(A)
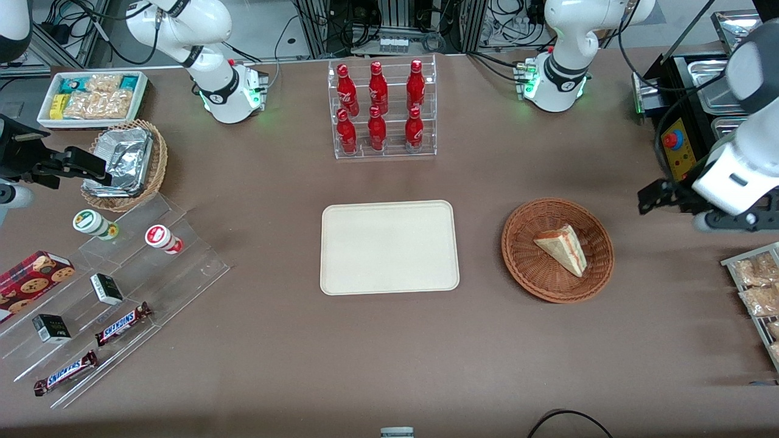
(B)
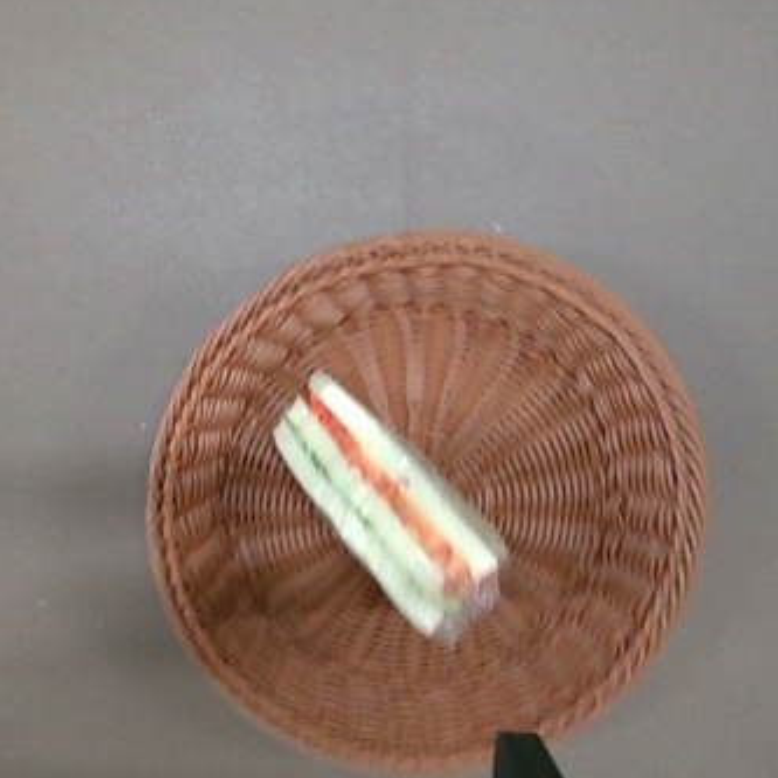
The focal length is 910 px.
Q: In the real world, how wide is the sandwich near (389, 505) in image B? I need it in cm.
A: 5.4 cm
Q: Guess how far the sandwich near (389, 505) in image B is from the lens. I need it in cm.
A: 43.4 cm
